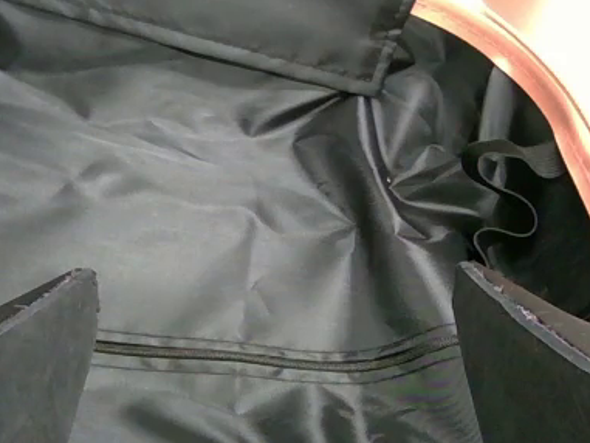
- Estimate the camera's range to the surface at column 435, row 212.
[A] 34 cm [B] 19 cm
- A
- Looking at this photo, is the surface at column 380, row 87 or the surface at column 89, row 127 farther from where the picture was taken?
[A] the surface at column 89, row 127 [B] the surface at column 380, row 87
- B
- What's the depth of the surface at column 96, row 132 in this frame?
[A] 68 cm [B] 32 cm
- B
